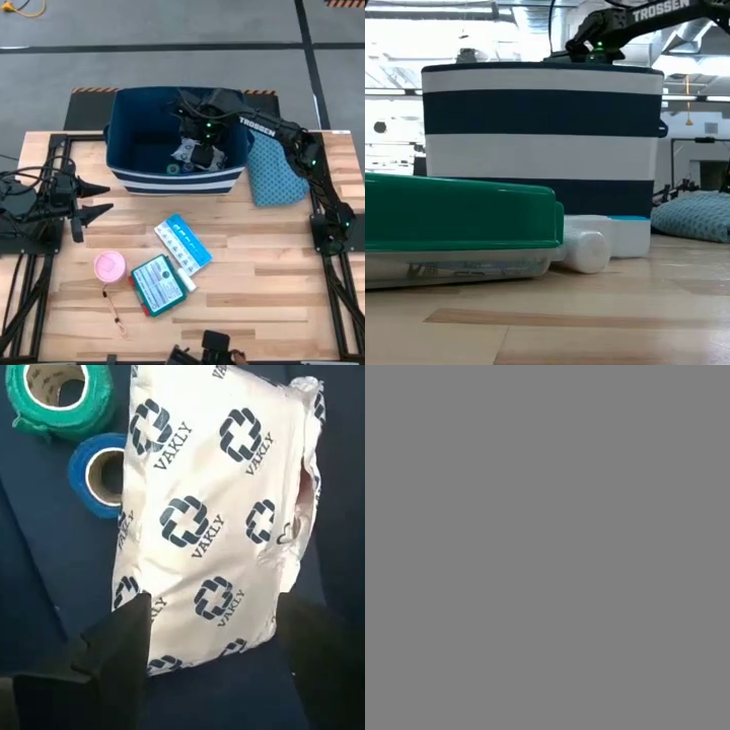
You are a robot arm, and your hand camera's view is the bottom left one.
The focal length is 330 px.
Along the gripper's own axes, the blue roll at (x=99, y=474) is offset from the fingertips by two inches to the left, one inch up and three inches forward.
